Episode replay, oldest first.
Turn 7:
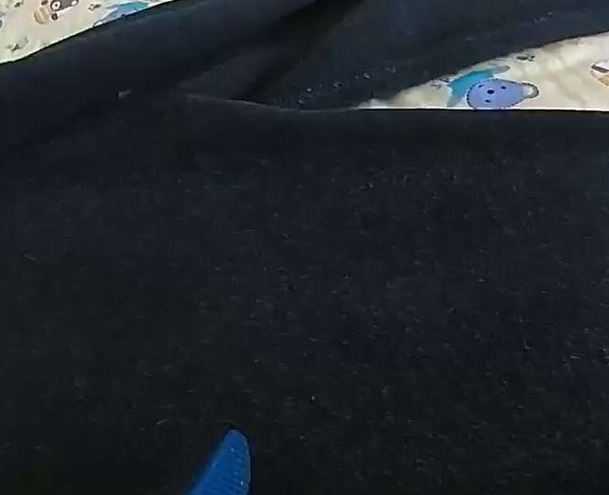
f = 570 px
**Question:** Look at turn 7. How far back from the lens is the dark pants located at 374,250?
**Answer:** 16.0 cm

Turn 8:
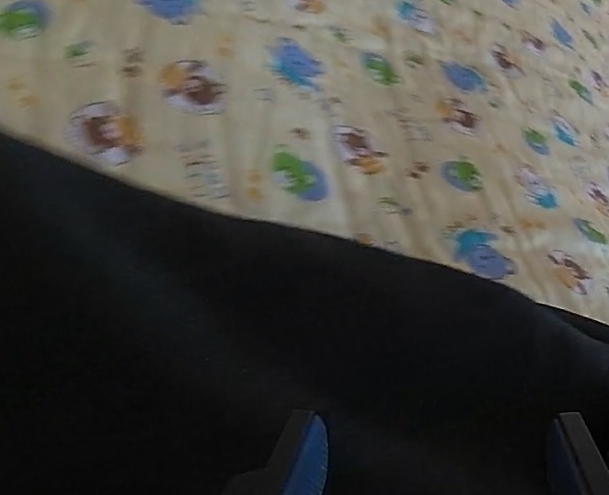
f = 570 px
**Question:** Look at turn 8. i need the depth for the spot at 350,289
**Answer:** 19.2 cm

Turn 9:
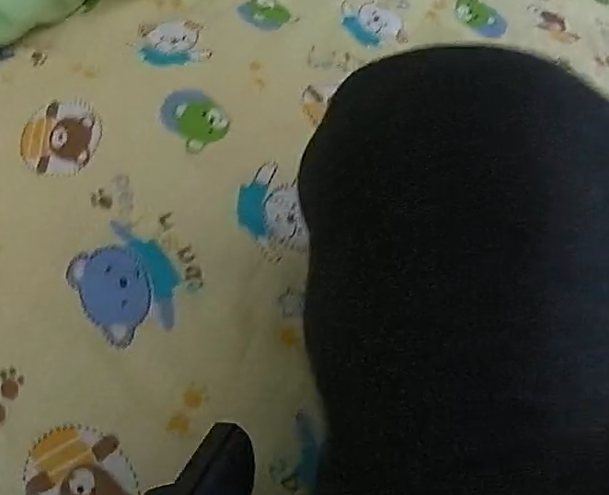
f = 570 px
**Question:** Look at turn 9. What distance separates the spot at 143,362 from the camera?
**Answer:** 14.3 cm

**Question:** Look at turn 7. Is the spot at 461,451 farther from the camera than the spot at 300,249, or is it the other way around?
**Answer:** the spot at 300,249

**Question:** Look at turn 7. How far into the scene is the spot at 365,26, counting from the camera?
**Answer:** 23.1 cm

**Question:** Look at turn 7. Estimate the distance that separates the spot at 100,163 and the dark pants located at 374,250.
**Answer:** 10.7 cm

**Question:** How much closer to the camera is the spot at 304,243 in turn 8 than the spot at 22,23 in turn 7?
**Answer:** 10.8 cm

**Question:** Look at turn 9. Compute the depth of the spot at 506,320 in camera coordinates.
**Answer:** 8.7 cm

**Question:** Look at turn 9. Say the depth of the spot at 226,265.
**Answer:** 16.4 cm

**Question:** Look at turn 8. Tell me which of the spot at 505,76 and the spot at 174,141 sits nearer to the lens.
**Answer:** the spot at 174,141

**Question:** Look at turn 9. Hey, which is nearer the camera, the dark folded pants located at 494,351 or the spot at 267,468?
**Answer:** the dark folded pants located at 494,351

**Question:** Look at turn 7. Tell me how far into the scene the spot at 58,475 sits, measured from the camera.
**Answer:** 13.9 cm

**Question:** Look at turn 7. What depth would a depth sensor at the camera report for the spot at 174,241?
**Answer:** 17.6 cm

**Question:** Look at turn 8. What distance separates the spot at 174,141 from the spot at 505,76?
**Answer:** 26.4 cm

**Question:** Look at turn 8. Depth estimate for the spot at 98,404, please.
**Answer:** 13.5 cm

